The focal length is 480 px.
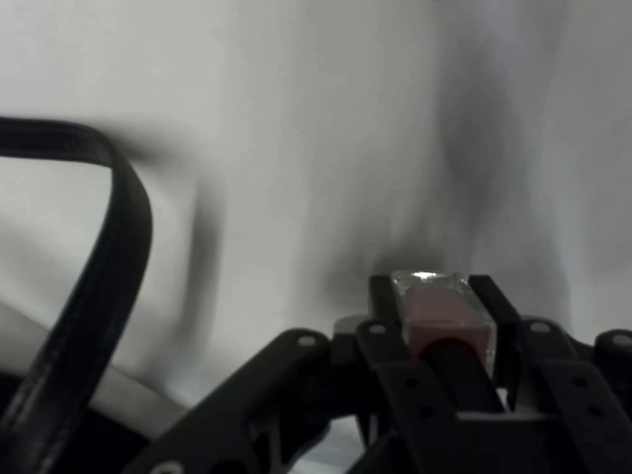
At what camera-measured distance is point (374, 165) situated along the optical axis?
17.3 centimetres

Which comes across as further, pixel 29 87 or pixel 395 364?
pixel 29 87

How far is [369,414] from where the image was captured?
11.0 cm

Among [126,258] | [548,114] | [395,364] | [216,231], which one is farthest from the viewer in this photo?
[216,231]

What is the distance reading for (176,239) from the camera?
7.45 inches

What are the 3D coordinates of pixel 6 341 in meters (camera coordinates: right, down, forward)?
(-0.125, 0.042, 0.204)

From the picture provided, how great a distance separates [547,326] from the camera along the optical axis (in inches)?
4.91

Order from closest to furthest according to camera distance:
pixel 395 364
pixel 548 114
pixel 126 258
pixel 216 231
1. pixel 395 364
2. pixel 126 258
3. pixel 548 114
4. pixel 216 231

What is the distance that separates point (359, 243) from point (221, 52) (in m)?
0.08

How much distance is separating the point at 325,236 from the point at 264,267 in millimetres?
27

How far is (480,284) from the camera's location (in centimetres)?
15.6

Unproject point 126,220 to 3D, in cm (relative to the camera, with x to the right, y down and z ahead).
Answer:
(-5.2, -0.4, 13.7)

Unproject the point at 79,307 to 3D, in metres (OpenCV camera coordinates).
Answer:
(-0.057, 0.017, 0.121)

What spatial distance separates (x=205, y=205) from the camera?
184 mm

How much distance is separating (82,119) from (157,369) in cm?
10.1

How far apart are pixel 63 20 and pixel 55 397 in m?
0.13

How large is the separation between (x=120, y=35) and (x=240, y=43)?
0.04m

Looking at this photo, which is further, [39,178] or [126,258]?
[39,178]

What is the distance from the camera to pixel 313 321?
0.629ft

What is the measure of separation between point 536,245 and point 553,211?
14mm

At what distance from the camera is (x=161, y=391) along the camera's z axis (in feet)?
0.67

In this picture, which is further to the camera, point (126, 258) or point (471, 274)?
point (471, 274)

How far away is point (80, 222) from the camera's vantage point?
0.624 feet
